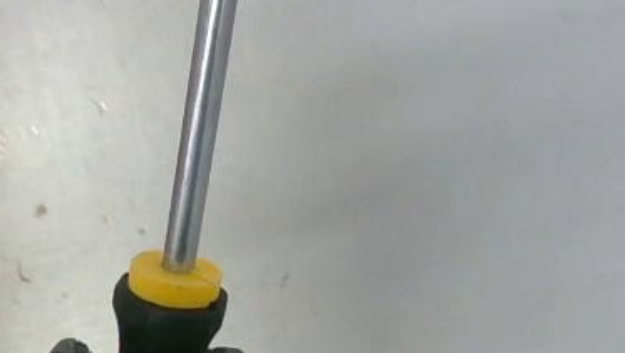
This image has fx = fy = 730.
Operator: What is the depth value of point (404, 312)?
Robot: That's 12.5 inches.
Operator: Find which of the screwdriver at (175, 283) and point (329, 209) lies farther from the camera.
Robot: My answer is point (329, 209).
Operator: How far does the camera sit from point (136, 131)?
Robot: Its depth is about 11.6 inches.
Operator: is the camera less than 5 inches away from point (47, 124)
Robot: no
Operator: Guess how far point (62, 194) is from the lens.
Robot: Somewhere near 11.5 inches.
